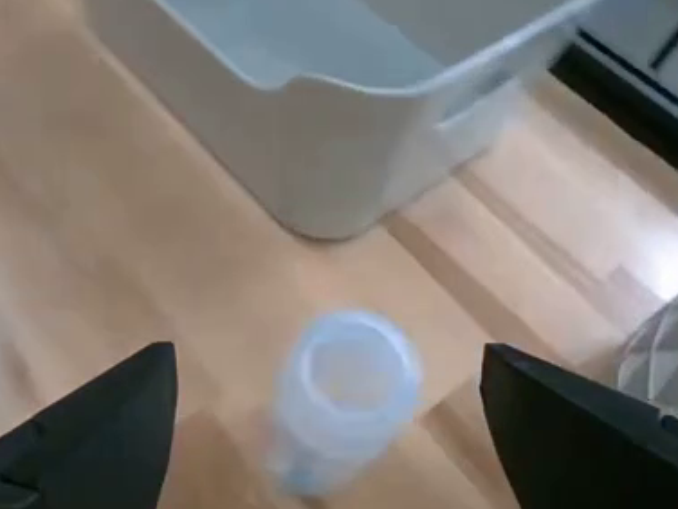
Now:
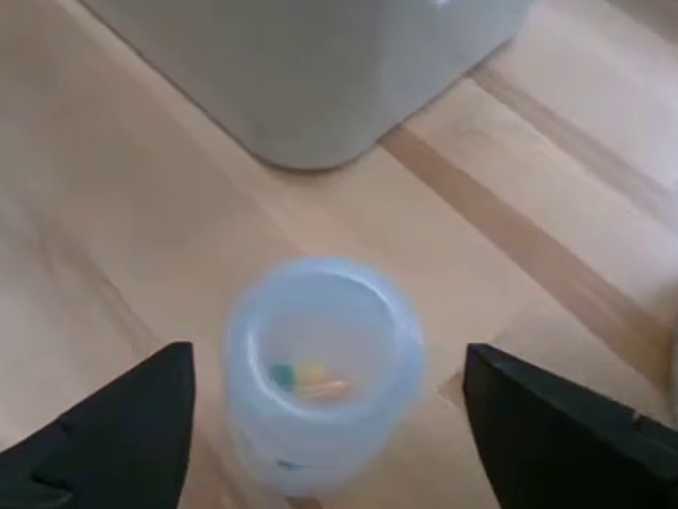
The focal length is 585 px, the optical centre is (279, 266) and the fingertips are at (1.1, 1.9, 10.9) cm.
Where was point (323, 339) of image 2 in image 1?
[346, 368]
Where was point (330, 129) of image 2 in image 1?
[344, 211]
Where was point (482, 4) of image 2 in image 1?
[468, 126]
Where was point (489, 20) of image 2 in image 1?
[475, 133]
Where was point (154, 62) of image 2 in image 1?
[203, 141]
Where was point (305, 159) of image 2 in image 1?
[322, 231]
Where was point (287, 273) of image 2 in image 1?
[329, 318]
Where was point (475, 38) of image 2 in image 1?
[462, 146]
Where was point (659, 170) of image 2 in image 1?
[593, 263]
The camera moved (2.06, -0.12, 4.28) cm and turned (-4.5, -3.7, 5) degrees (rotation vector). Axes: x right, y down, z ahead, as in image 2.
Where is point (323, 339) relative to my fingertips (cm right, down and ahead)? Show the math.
In image 1: (346, 368)
Lens distortion: small
Corrected for the turn = (346, 368) rotated by (4.5, 3.7, -5) degrees = (390, 314)
Disparity in x = 390 − 323 = 67 px
Pixels from centre = 390 − 279 = 111 px
Depth = (focal length × move right − pixels from centre × move ahead) ÷ disparity = (585 × 2.06 − 111 × 4.28) ÷ 67 = (1205.1 − 475.08) ÷ 67 = 730.02 ÷ 67 = 10.9 cm
Right of the camera = (x − centre x) × depth ÷ focal length = (323 − 279) × 10.9 ÷ 585 = 0.8 cm
Down from the camera = (y − centre y) × depth ÷ focal length = (339 − 266) × 10.9 ÷ 585 = 1.4 cm
Offset = (right, down, depth) − fingertips = (0.8, 1.4, 10.9) − (1.1, 1.9, 10.9) = (-0.3, -0.5, 0.0) cm
If I closed now, would that point be between the fingertips? yes
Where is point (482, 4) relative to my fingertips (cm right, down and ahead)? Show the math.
In image 1: (468, 126)
Lens distortion: small
Corrected for the turn = (468, 126) rotated by (4.5, 3.7, -5) degrees = (500, 54)
Disparity in y = 54 − 4 = 50 px
Pixels from centre = 54 − 266 = -212 px
Depth = (focal length × move down − pixels from centre × move ahead) ÷ disparity = (585 × (-0.12) − (-212) × 4.28) ÷ 50 = (-70.2 − (-907.36)) ÷ 50 = 837.16 ÷ 50 = 16.7 cm
Right of the camera = (x − centre x) × depth ÷ focal length = (482 − 279) × 16.7 ÷ 585 = 5.8 cm
Down from the camera = (y − centre y) × depth ÷ focal length = (4 − 266) × 16.7 ÷ 585 = -7.5 cm
Offset = (right, down, depth) − fingertips = (5.8, -7.5, 16.7) − (1.1, 1.9, 10.9) = (4.7, -9.4, 5.8) cm
If I closed now, would that point be between the fingertips? no
